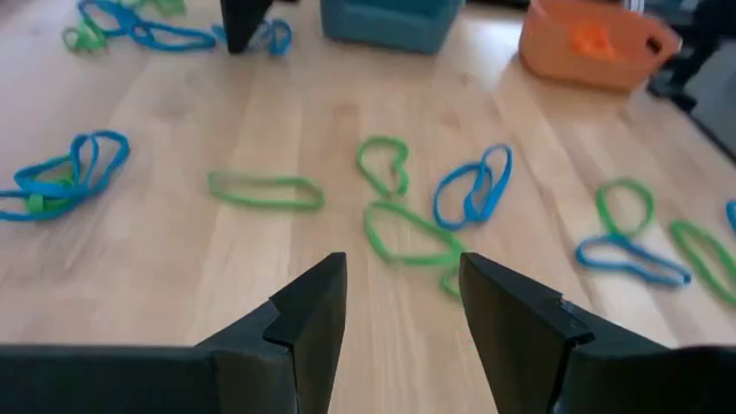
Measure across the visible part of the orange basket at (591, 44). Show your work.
Actual size ≈ 15.5 cm
Edge pixels: (522, 30), (668, 57)
Size in pixels = √((668 − 522)² + (57 − 30)²) = 148 px
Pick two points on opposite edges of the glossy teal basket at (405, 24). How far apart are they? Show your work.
Actual size ≈ 13.5 cm
Edge pixels: (322, 27), (450, 27)
Size in pixels = 450 − 322 = 128 px
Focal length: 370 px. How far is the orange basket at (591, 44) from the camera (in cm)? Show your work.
Depth = focal length × actual size ÷ size in pixels = 370 × 15.5 ÷ 148 = 38.8 cm
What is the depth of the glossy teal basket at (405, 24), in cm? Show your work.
Depth = focal length × actual size ÷ size in pixels = 370 × 13.5 ÷ 128 = 39.0 cm
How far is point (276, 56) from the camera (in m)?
0.367
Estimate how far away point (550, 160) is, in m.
0.323
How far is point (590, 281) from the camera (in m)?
0.244
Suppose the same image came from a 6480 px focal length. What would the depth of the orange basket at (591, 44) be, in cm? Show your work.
Depth = focal length × actual size ÷ size in pixels = 6480 × 15.5 ÷ 148 = 678.6 cm
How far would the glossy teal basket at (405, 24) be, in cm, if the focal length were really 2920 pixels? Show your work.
Depth = focal length × actual size ÷ size in pixels = 2920 × 13.5 ÷ 128 = 308.0 cm
